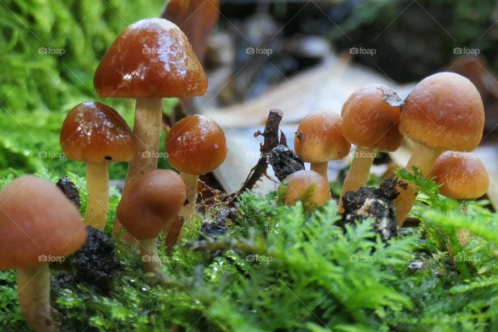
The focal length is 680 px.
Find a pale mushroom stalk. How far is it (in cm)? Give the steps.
Position in the image: (146, 136)
Opposite edges: (139, 176), (152, 98)
Size in the image = √((152 - 139)² + (176 - 98)²) = 79 px
Physical size ≈ 2.0 cm
Depth = focal length × physical size / size in the image = 680 × 2.0 / 79 = 17.2 cm
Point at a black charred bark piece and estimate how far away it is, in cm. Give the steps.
Position in the image: (373, 208)
Opposite edges: (342, 201), (395, 212)
Size in the image = √((395 - 342)² + (212 - 201)²) = 54 px
Physical size ≈ 1.2 cm
Depth = focal length × physical size / size in the image = 680 × 1.2 / 54 = 15.1 cm
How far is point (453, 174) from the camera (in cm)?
16.7
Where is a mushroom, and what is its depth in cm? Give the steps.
Position in the image: (149, 80)
Opposite edges: (137, 177), (155, 18)
Size in the image = √((155 - 137)² + (177 - 18)²) = 160 px
Physical size ≈ 3.7 cm
Depth = focal length × physical size / size in the image = 680 × 3.7 / 160 = 15.7 cm
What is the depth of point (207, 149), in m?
0.168
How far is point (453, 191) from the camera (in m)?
0.166
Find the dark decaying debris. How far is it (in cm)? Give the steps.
Position in the image: (96, 261)
Opposite edges: (95, 228), (97, 288)
Size in the image = √((97 - 95)² + (288 - 228)²) = 60 px
Physical size ≈ 1.3 cm
Depth = focal length × physical size / size in the image = 680 × 1.3 / 60 = 14.7 cm
